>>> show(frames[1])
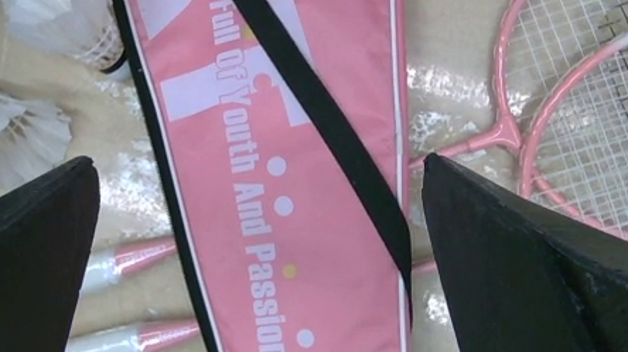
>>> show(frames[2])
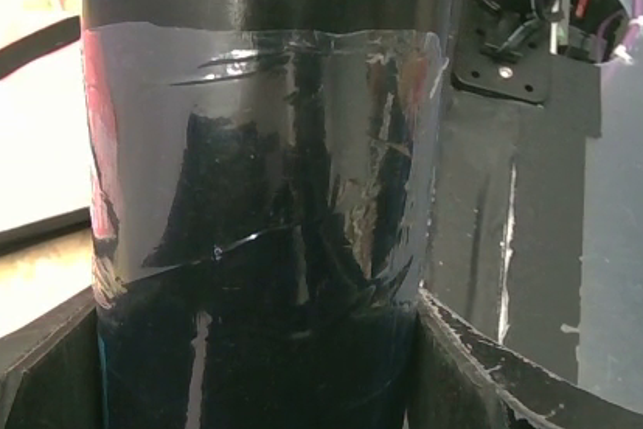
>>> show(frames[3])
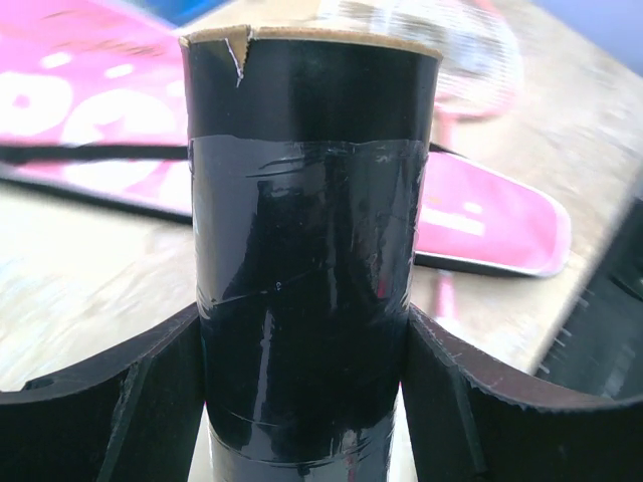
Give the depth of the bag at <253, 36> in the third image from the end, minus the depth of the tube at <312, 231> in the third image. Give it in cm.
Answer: 26.4
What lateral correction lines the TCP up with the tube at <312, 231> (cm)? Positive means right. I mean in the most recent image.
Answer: 0.5
